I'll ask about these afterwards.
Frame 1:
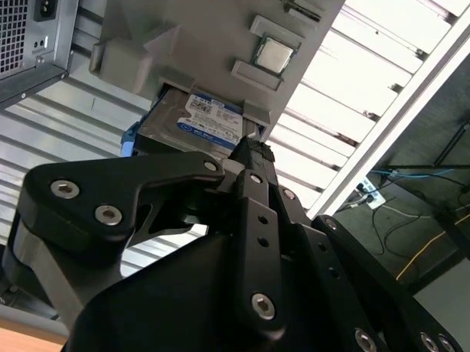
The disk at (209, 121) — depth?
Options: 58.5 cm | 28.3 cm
28.3 cm
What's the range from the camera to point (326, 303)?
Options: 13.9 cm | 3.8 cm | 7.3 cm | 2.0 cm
7.3 cm
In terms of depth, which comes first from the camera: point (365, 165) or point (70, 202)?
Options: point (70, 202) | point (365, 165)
point (70, 202)
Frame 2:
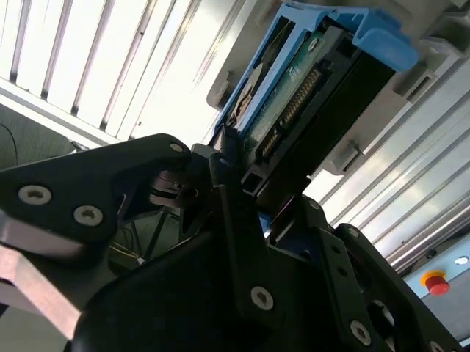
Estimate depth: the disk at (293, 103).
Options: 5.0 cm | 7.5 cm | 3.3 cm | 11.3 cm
11.3 cm
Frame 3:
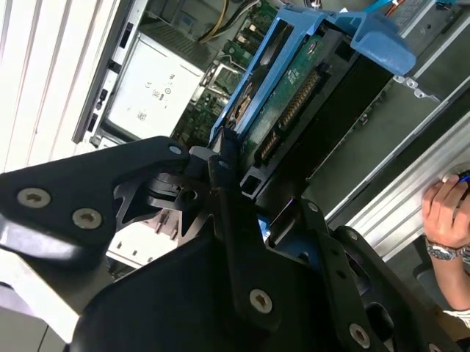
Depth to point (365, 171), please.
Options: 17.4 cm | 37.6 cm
37.6 cm
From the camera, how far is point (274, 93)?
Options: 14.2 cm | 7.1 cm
14.2 cm
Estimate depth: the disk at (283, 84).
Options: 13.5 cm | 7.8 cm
13.5 cm
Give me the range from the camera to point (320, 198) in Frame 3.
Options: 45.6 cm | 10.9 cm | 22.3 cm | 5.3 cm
45.6 cm
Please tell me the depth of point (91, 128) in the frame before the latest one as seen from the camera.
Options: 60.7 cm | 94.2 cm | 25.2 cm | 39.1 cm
39.1 cm
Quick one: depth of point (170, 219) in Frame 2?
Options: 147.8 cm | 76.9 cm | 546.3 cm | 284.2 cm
147.8 cm
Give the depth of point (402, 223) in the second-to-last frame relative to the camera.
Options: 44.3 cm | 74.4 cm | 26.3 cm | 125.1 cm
44.3 cm
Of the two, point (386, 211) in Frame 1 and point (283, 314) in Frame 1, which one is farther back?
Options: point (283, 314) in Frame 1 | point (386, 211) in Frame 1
point (386, 211) in Frame 1
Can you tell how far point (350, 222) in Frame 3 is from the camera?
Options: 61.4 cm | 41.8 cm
61.4 cm
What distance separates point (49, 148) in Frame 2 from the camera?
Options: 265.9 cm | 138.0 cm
138.0 cm
